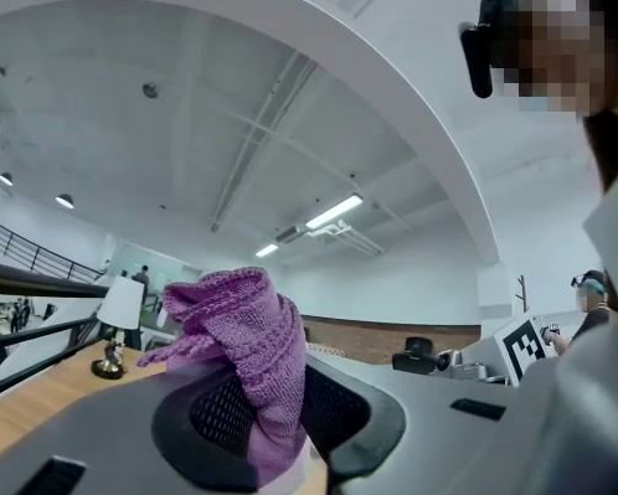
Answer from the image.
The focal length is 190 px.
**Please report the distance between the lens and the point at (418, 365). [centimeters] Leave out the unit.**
163

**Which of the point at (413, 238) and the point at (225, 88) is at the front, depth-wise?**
point at (225, 88)

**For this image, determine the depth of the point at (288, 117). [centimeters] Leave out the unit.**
213

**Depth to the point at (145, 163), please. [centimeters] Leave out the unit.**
313

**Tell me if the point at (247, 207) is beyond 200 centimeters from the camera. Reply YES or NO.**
YES

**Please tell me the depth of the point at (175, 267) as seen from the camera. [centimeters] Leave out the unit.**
521

